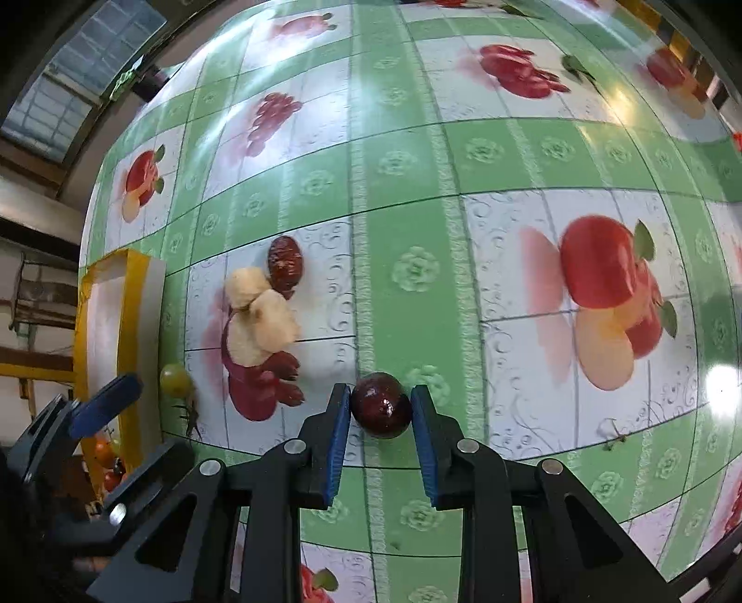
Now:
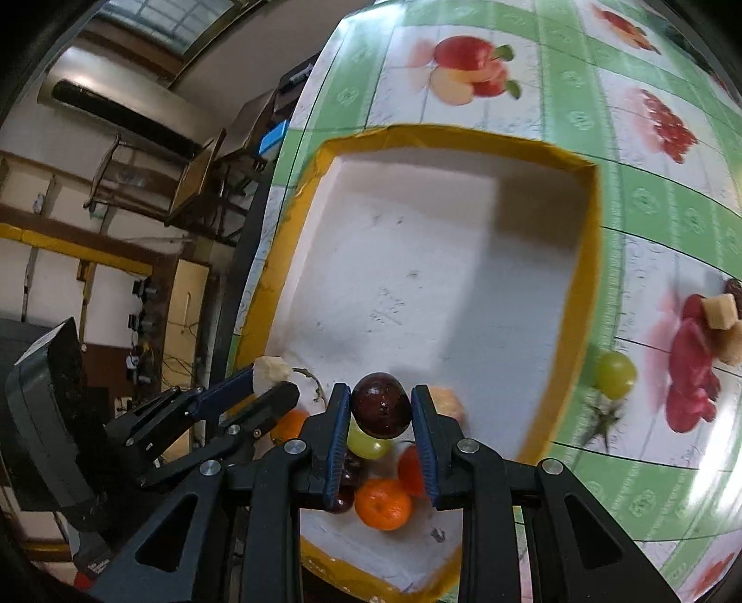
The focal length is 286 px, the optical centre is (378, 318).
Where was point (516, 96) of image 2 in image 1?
[160, 191]
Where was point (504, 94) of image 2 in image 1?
[153, 195]
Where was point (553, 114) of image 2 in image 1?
[179, 188]
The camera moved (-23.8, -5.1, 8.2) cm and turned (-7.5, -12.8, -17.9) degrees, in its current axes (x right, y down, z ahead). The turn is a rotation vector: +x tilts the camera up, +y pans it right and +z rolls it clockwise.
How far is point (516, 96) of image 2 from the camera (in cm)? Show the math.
Same point in image 1: (160, 191)
Lens distortion: too large to triangulate
Depth ≈ 15.6 cm
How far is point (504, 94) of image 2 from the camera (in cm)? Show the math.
Same point in image 1: (153, 195)
Lens distortion: too large to triangulate
Depth ≈ 15.8 cm
